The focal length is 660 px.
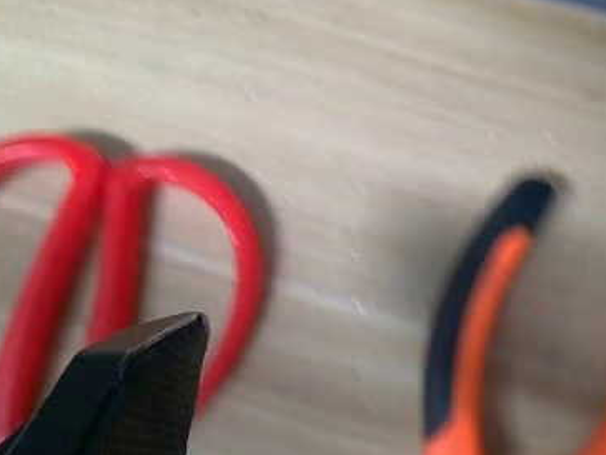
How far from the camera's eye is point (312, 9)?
0.181 meters

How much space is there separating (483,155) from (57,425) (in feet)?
0.407

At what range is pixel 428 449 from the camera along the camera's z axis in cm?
13.8

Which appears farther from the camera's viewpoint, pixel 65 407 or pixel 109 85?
pixel 109 85

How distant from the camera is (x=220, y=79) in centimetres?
17.7

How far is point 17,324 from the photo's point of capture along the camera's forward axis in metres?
0.162

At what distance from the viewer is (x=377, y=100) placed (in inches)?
6.70

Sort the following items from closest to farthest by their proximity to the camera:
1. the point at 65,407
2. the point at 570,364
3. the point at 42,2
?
the point at 65,407 < the point at 570,364 < the point at 42,2

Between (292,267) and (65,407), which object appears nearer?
(65,407)

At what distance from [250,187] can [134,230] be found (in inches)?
1.20

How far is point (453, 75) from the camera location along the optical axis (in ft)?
0.557

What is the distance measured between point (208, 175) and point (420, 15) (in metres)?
0.070

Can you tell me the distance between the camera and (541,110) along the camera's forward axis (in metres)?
0.163

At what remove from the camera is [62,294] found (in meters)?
0.166

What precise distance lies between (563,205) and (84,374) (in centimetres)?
12.2

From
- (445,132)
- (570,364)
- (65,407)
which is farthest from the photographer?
(445,132)

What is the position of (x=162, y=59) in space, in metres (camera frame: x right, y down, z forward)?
(-0.036, -0.044, 0.182)

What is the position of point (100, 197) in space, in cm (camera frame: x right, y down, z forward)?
(-5.0, -0.7, 17.1)

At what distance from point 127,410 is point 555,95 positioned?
0.135 meters

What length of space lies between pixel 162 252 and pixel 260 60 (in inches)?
2.22

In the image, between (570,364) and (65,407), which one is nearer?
(65,407)

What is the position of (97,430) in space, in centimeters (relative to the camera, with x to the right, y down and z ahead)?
(-2.0, 2.0, 6.6)

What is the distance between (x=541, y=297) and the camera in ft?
0.490
